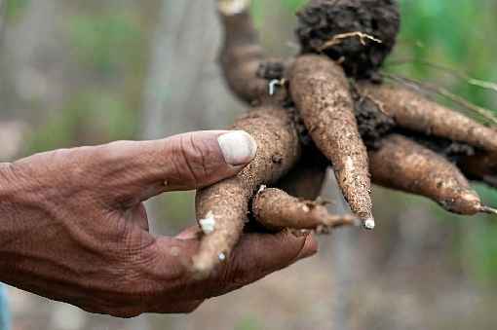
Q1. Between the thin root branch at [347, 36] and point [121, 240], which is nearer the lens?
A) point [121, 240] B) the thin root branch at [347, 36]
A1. A

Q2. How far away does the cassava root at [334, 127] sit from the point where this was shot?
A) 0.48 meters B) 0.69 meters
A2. B

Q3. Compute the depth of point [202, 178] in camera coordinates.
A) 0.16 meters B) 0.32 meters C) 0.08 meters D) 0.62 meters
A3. D

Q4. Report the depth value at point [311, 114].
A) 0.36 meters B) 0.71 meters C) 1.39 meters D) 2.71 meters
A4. B

